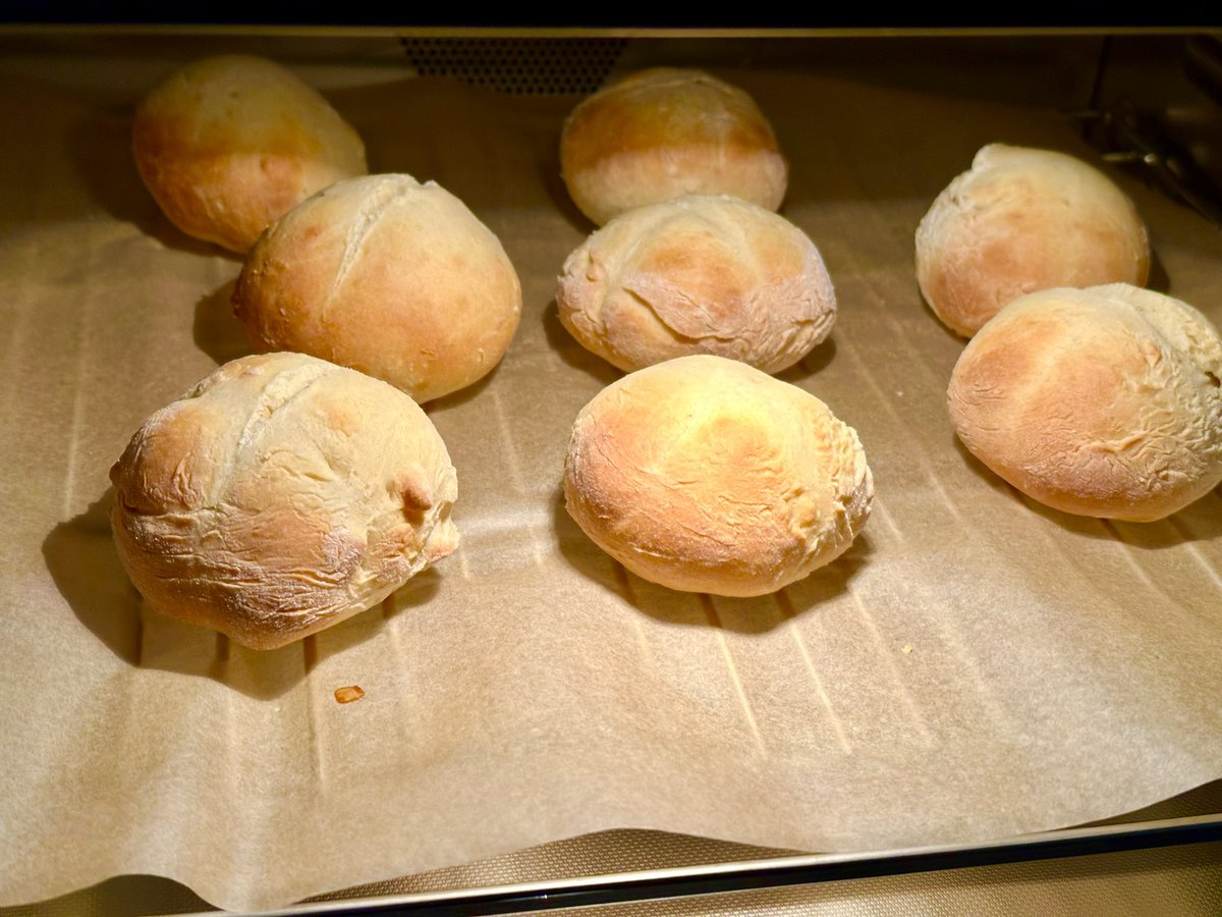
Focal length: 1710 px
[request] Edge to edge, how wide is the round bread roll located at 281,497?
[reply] 0.098 m
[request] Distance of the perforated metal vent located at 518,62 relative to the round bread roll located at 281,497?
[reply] 0.281 m
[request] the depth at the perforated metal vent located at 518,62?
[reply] 0.700 m
